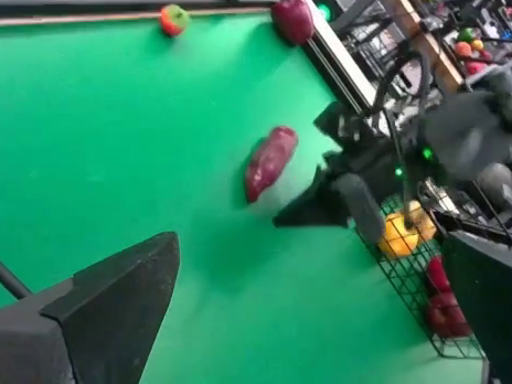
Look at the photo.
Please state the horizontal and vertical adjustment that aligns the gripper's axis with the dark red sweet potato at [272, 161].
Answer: Left by 24 millimetres, then down by 63 millimetres
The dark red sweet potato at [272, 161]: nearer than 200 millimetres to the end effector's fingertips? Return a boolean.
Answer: False
